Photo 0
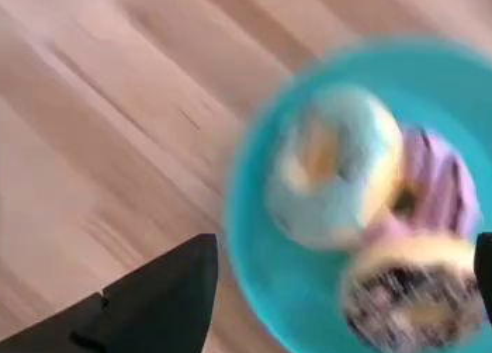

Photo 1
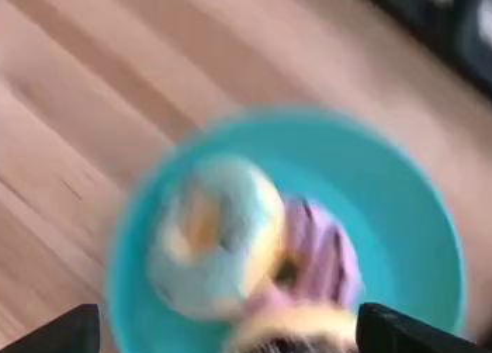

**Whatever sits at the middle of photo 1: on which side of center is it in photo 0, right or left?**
Right

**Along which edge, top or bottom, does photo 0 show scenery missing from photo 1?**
Bottom

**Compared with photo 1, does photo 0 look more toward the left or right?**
Left

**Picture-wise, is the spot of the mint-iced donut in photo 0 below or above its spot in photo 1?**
Above

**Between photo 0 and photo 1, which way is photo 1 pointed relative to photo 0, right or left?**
Right

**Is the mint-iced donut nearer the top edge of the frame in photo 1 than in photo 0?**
No

